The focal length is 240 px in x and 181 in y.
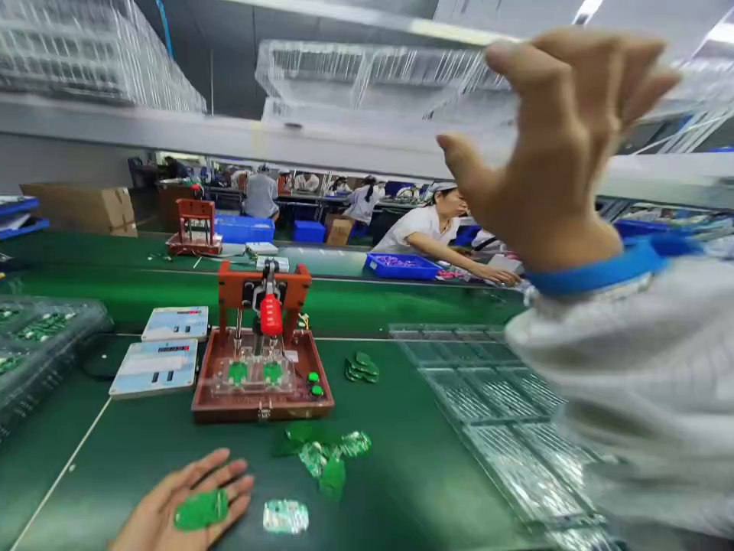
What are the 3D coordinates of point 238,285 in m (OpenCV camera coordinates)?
(-0.163, 0.018, 0.276)

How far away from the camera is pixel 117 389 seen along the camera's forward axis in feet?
0.844

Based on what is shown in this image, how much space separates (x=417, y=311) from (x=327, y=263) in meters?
0.594

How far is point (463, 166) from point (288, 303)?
0.863 feet

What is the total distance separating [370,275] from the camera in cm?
109.6

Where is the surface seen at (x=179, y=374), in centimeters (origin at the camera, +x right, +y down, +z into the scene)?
(-29.7, 22.0, 31.6)

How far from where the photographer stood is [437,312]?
4.560 feet

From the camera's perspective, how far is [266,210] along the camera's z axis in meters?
3.307

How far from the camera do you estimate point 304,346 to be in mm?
458

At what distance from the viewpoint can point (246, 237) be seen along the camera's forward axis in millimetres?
1758

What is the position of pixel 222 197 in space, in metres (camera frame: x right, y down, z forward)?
(-2.455, -1.843, 3.608)

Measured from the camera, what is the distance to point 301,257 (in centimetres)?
111.3

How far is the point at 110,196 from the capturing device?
1.369 meters

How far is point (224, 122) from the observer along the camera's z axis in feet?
0.862

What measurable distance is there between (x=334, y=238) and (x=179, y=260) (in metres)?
2.752
